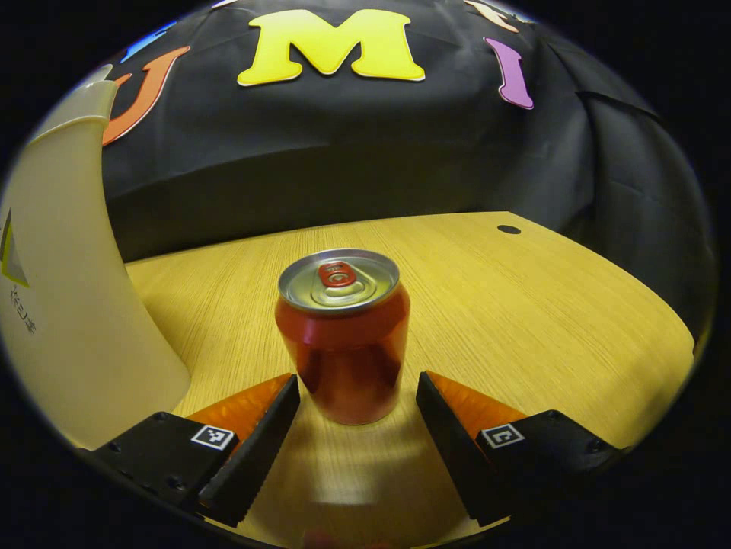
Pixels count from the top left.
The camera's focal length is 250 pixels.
The orange pop can at 342,335 is at a depth of 8.0cm.
Weighing the wooden desk at 531,319 against pixel 466,399 for camera distance, the nearer is pixel 466,399.
Between pixel 567,241 and pixel 518,169, the nearer to the camera turns out to be pixel 567,241.
The offset in depth of pixel 282,154 relative to pixel 257,294 is 7.8cm.
The distance from the orange pop can at 342,335 to the wooden desk at 531,319 is 20.1cm.
As far as I can tell, pixel 361,264 is 10.2cm from the camera.
From pixel 282,154 to pixel 466,399 it is 41.7cm.
